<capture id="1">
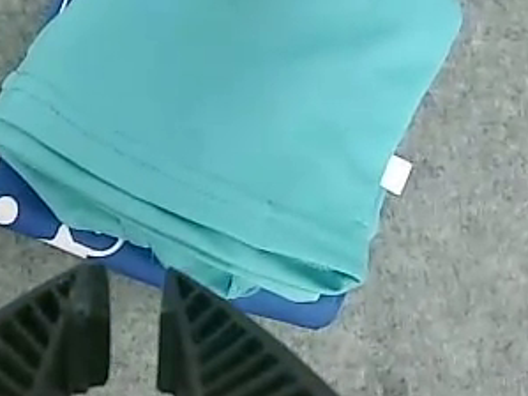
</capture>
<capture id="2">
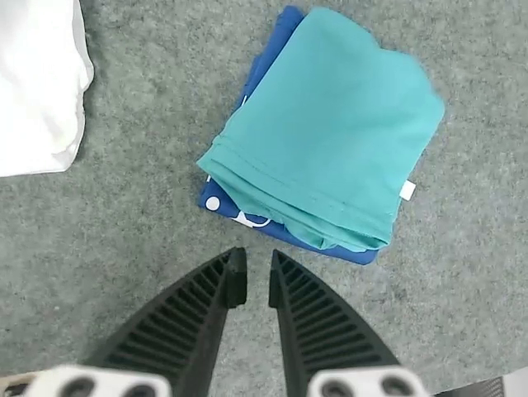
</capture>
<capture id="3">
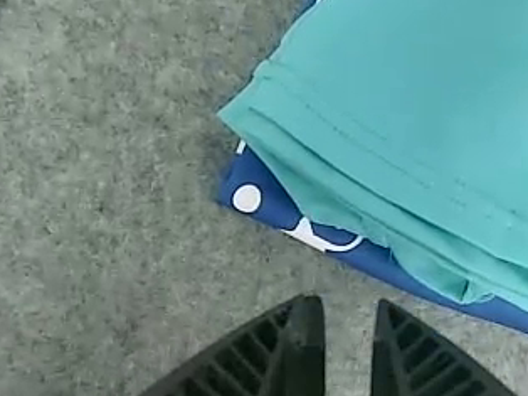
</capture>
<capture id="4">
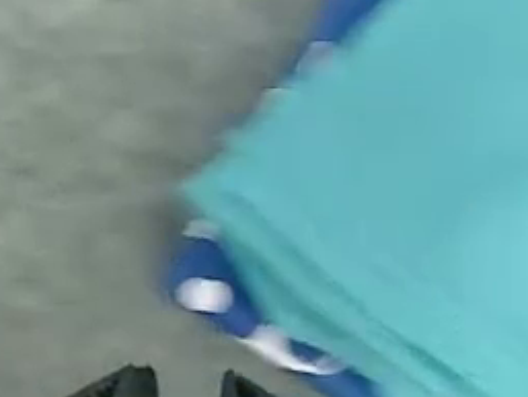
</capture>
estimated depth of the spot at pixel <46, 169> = 27.0 centimeters
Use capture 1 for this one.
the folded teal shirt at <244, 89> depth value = 29.5 centimeters
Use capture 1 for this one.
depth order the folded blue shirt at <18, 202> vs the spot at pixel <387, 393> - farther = The spot at pixel <387, 393>
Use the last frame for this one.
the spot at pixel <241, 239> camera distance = 25.1 centimeters
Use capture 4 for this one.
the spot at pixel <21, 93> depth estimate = 26.7 centimeters
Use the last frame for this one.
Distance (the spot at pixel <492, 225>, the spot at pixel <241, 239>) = 7.3 centimeters
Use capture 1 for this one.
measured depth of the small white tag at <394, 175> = 32.0 centimeters
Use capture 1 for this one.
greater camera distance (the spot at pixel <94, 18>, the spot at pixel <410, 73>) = The spot at pixel <410, 73>
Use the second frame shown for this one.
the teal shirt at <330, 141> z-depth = 27.5 centimeters
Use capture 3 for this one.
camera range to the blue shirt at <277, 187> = 27.5 centimeters
